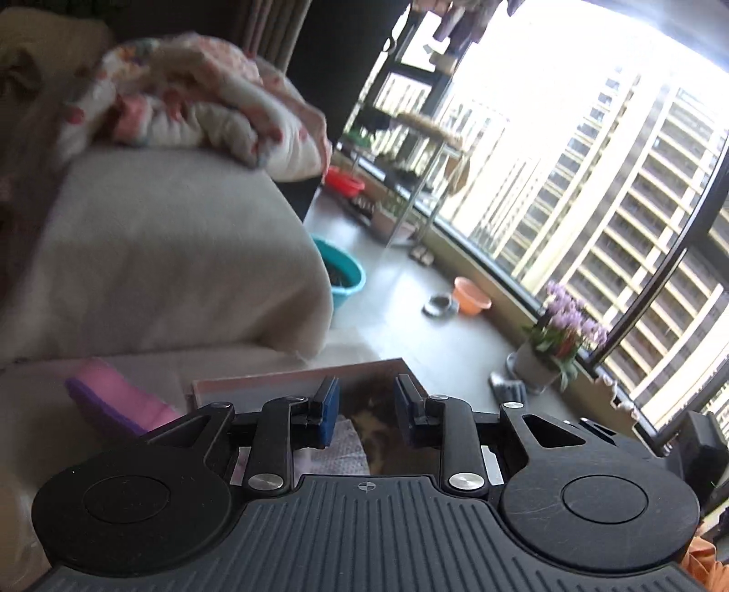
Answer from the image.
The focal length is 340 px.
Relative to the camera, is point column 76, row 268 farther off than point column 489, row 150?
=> no
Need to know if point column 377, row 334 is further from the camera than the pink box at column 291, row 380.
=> yes
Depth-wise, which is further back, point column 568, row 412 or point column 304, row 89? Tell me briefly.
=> My answer is point column 568, row 412.
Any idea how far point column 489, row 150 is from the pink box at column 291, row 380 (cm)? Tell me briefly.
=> ~231 centimeters
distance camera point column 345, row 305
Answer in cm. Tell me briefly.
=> Approximately 144 centimeters.
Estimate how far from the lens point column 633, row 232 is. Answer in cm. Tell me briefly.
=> It's roughly 152 centimeters from the lens.
